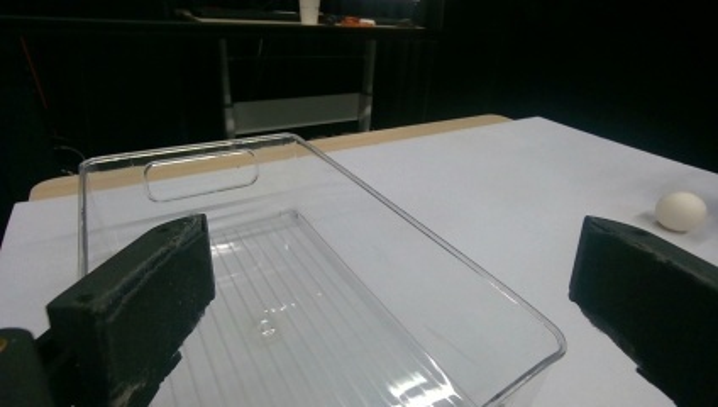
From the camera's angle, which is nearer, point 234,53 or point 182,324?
point 182,324

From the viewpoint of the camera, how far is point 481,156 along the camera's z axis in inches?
20.62

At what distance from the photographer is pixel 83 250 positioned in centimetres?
16.7

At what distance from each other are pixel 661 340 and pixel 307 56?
1949 millimetres

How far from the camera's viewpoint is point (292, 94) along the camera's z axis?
6.176 feet

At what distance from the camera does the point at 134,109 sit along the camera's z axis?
1289 mm

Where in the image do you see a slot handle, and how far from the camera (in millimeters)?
(200, 175), 406 millimeters

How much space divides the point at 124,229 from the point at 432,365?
271mm

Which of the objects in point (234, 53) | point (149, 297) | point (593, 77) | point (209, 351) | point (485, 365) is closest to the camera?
point (149, 297)

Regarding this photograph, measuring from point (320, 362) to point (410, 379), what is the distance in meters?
0.053

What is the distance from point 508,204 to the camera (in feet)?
1.340

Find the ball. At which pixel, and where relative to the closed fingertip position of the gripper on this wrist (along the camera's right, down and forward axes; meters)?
(681, 209), offset (0.310, -0.002, 0.248)

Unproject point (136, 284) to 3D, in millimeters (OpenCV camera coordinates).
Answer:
(-37, 13, 60)

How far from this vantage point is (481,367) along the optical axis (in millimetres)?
197

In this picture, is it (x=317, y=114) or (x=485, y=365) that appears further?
(x=317, y=114)

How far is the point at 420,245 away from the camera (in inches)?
8.28

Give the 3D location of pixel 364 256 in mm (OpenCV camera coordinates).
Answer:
(4, 41, 283)

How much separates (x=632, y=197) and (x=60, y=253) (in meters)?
0.591

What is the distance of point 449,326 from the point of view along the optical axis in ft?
0.694

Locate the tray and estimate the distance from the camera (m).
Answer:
(322, 287), 0.270 m
